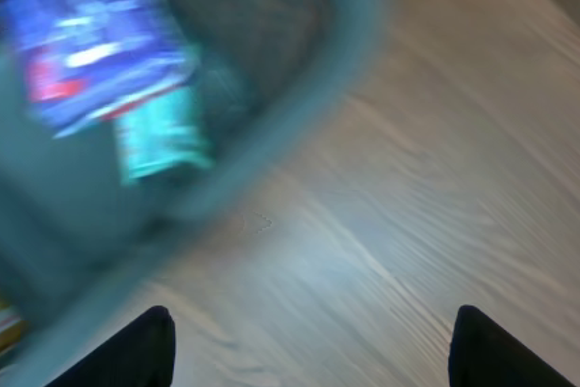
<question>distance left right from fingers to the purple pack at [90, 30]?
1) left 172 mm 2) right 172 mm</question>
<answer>1</answer>
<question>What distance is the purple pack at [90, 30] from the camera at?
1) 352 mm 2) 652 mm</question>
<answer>1</answer>
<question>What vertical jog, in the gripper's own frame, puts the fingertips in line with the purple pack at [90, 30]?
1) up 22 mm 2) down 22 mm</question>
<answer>1</answer>
